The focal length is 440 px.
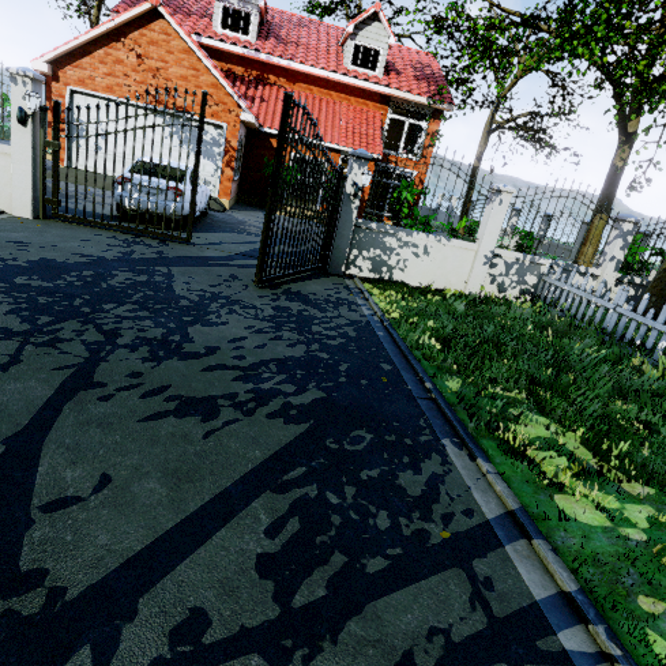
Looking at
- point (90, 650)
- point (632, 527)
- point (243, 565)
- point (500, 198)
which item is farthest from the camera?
point (500, 198)

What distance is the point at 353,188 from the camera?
901 centimetres

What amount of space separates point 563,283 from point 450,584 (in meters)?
8.72

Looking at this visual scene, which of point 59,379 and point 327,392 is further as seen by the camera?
point 327,392

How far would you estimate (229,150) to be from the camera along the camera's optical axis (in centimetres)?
1534

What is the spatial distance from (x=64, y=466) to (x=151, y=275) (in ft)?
14.4

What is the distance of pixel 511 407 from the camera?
489 cm

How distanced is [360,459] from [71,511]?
6.28ft

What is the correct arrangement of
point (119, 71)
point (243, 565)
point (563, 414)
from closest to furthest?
point (243, 565) < point (563, 414) < point (119, 71)

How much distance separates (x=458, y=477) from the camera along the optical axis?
11.5 ft

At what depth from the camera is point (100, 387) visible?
3.53 metres

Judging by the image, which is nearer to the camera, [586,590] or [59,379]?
[586,590]

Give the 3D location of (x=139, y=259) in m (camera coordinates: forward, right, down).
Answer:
(7.29, -3.24, -1.25)

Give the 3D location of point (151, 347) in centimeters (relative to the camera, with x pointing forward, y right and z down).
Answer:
(438, -181, 14)

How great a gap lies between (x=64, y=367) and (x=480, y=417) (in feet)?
12.8

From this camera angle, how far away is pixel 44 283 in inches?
211

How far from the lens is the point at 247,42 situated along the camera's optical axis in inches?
743

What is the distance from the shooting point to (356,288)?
885cm

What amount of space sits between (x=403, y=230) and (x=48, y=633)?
8940mm

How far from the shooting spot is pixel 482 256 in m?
9.92

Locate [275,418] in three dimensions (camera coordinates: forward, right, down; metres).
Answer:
(3.67, -0.48, 0.71)

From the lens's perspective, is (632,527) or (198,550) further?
(632,527)

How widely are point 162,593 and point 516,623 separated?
72.1 inches
